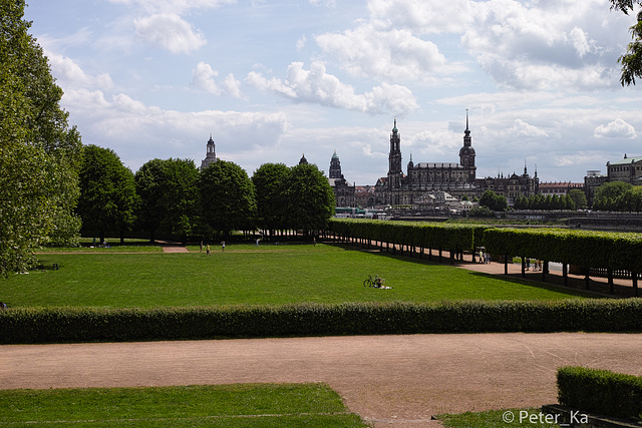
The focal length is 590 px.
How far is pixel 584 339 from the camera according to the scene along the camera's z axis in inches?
958

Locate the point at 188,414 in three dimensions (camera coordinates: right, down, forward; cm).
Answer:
(-321, 485, 1430)

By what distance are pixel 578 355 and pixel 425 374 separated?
6504 mm

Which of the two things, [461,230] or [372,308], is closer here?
[372,308]

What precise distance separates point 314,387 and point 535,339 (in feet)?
38.6

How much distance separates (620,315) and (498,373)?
11.0 meters

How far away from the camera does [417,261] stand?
59.1 metres

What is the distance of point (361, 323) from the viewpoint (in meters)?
25.5

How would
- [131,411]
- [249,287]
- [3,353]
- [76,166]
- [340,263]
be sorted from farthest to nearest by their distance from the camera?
[340,263] > [76,166] > [249,287] > [3,353] > [131,411]

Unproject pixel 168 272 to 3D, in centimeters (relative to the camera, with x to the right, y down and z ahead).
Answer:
(-1190, 453, 4600)

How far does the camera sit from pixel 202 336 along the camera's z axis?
24672mm

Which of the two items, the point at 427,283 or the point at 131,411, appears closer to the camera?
the point at 131,411

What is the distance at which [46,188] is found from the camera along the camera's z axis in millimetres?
23844

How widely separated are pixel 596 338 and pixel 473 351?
6264 millimetres

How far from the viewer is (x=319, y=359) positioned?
20.8 m

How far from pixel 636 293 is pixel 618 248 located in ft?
12.2

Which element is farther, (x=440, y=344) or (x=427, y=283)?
(x=427, y=283)

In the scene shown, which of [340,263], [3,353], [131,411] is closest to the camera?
[131,411]

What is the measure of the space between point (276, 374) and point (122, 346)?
7716mm

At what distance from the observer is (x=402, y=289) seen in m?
37.3

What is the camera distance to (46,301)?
3134 centimetres

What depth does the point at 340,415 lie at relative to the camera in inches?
561

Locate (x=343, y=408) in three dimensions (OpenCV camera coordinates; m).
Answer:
(0.57, 4.92, 14.96)
